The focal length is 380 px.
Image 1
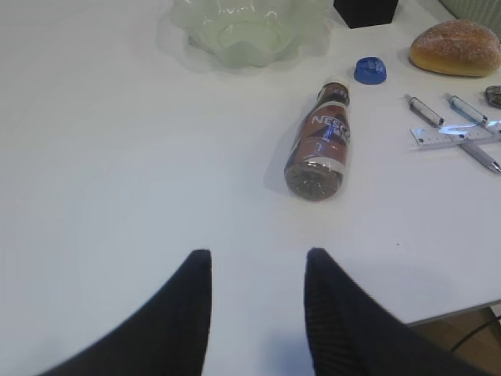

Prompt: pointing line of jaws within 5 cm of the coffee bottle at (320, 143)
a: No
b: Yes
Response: a

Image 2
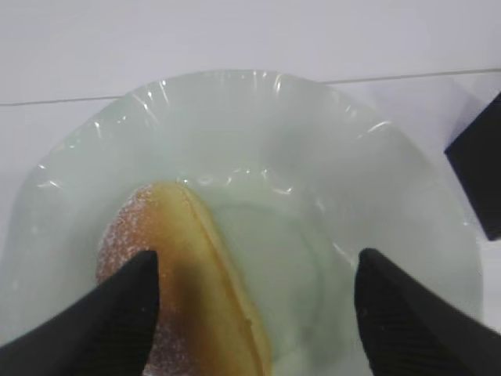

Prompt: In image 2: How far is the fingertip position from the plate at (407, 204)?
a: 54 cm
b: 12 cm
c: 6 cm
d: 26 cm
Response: b

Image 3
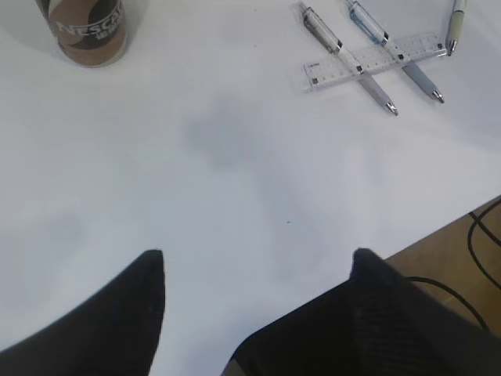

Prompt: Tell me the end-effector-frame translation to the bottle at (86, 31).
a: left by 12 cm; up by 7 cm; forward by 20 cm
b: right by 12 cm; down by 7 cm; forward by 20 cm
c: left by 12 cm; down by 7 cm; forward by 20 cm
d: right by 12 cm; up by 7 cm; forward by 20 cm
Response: a

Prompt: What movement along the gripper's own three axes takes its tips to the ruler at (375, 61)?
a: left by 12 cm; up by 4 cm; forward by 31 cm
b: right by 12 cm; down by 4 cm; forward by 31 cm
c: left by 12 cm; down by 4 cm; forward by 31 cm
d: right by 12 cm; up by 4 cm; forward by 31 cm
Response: d

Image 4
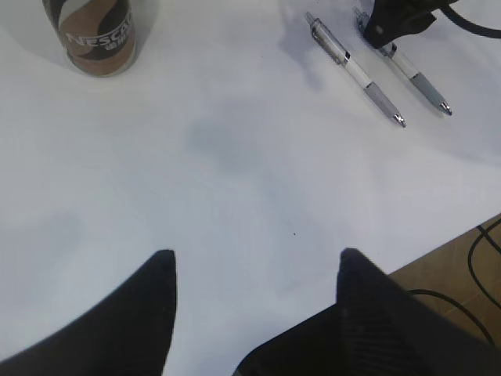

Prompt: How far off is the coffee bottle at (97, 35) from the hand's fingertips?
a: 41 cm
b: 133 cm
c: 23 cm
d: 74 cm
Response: c

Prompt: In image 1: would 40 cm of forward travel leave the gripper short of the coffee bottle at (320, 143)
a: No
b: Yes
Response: a

